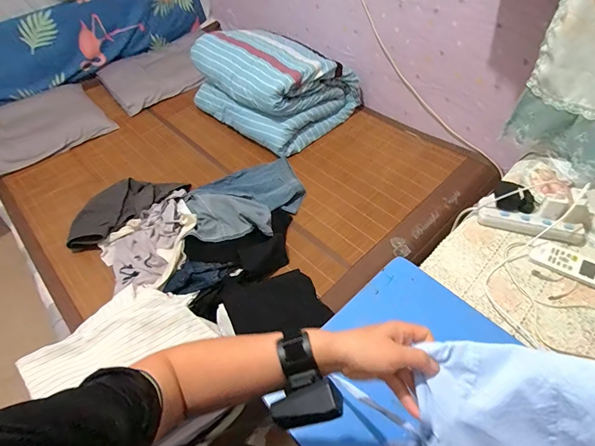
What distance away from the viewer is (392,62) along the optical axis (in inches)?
59.53

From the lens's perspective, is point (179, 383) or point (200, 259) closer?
point (179, 383)

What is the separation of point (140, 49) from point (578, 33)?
2.168m

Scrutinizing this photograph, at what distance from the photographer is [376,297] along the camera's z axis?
0.691 meters

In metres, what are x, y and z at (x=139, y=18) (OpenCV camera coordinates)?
(-0.929, -1.203, 2.019)

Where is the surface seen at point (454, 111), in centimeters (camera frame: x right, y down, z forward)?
(65.1, -46.3, 142.6)

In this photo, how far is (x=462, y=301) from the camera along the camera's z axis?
70.2 cm

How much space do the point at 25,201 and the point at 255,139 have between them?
97.6 cm

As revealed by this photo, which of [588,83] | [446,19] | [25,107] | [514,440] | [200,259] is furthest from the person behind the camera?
[25,107]

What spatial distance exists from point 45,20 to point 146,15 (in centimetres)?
51.4

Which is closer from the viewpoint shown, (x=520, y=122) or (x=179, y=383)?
(x=179, y=383)

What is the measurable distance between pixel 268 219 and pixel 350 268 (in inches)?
13.18

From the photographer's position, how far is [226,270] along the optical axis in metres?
1.077

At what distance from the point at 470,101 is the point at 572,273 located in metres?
0.886

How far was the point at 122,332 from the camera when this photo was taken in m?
0.668

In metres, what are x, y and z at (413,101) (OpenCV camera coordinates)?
(0.527, -0.552, 1.556)

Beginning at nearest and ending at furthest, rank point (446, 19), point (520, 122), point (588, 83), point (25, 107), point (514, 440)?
point (514, 440) < point (588, 83) < point (520, 122) < point (446, 19) < point (25, 107)

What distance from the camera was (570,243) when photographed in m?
0.752

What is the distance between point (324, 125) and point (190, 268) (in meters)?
0.923

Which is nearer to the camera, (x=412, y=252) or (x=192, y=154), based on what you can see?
(x=412, y=252)

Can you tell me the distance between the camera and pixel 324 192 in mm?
1373

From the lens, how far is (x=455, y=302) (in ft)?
2.303

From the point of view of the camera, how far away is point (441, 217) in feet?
4.067
